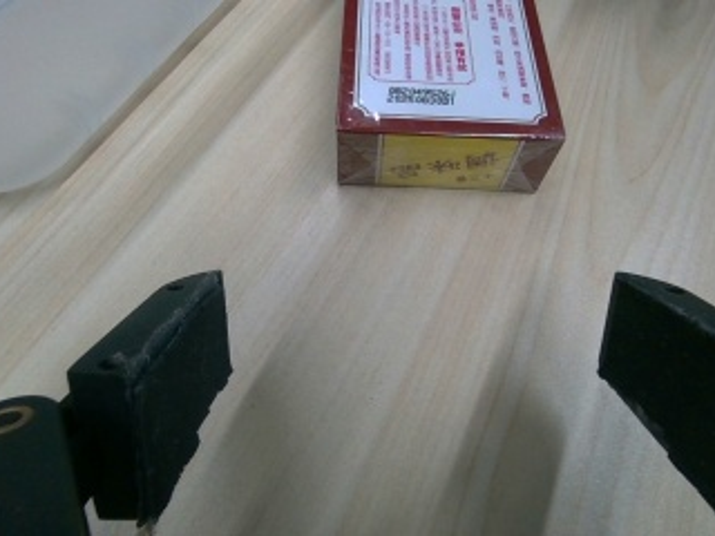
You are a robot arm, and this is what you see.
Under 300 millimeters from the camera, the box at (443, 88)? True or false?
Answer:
True
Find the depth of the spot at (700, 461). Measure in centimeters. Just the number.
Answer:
7.1
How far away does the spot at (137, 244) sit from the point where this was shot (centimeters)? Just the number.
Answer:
13.2
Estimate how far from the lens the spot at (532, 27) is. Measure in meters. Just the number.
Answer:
0.141
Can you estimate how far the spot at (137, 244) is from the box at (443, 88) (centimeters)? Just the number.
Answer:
9.2
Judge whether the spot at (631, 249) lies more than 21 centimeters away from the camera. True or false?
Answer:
False
